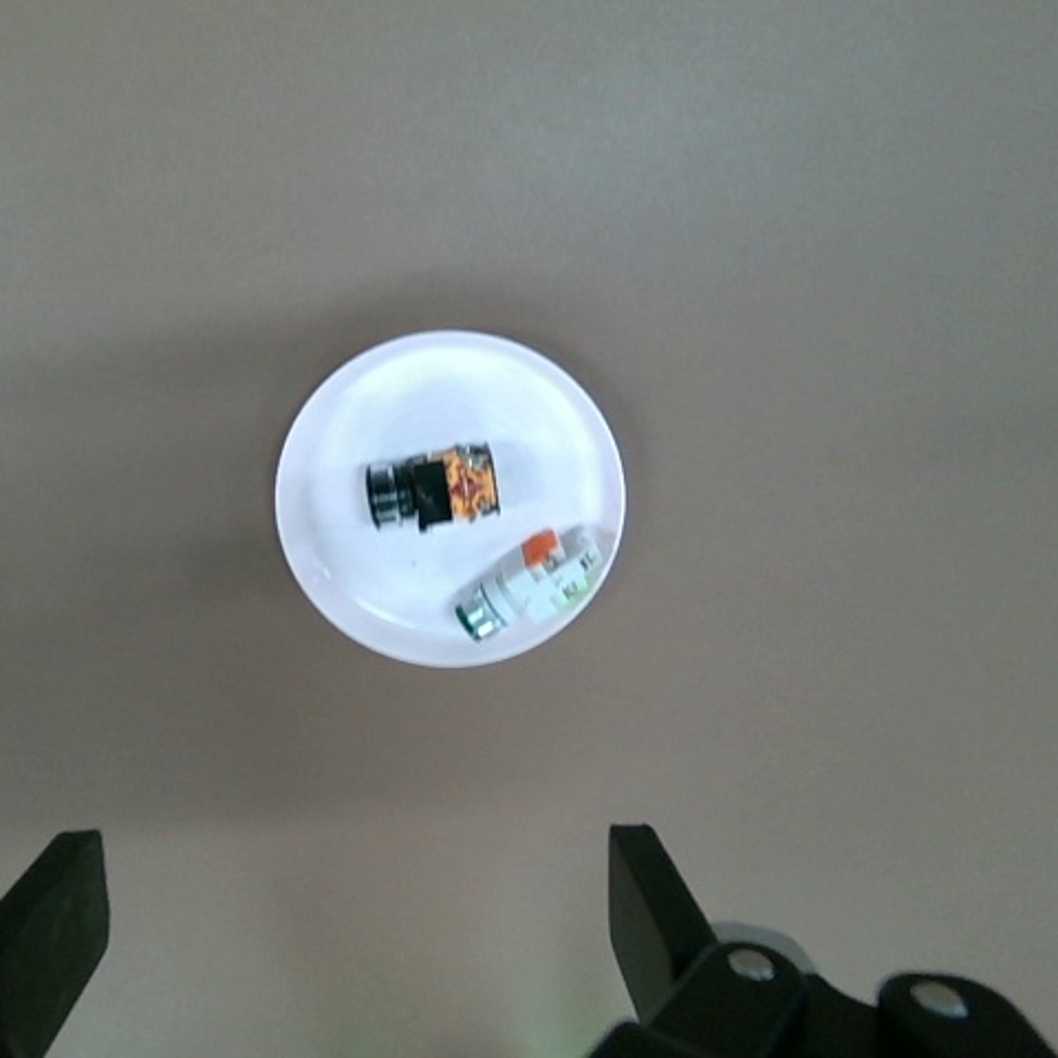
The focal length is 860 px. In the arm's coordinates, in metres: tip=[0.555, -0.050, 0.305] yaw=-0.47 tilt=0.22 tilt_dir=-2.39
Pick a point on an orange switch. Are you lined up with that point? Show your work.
Orange switch: pixel (437, 488)
Where the gripper would land: (426, 470)
Offset right in the image ≈ 0.005 m
Offset up in the image ≈ -0.008 m
Image right, in the arm's axes = (cos(yaw), sin(yaw)) = (cos(-0.47), sin(-0.47)) = (0.892, -0.453)
Image up, in the arm's axes = (-sin(yaw), cos(yaw)) = (0.453, 0.892)
Move = offset right · image right + offset up · image up = 0.005 · (0.892, -0.453) + (-0.008) · (0.453, 0.892) = (0.001, -0.009) m
Target = tip + move = (0.555, -0.050) + (0.001, -0.009) = (0.556, -0.059) m
Length of the move = √(0.001² + (-0.009)²) = 0.009 m
Lined up (within 0.02 m)? 0.009 < 0.02, so yes
